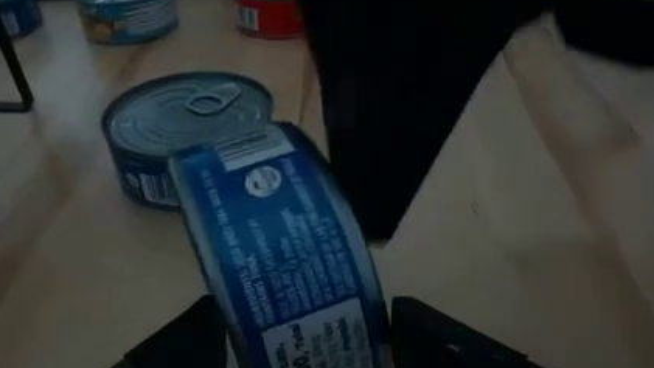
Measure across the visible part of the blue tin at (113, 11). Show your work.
Physical size ≈ 7.5 cm
Edge pixels: (80, 16), (174, 3)
Size in pixels = √((174 - 80)² + (16 - 3)²) = 95 px
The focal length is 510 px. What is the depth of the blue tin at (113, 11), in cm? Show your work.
Depth = focal length × physical size / size in pixels = 510 × 7.5 / 95 = 40.3 cm
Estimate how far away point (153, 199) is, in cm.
23.7
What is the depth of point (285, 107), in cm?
31.1
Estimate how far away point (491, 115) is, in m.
0.290
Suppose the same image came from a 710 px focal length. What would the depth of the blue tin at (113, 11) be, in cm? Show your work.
Depth = focal length × physical size / size in pixels = 710 × 7.5 / 95 = 56.1 cm
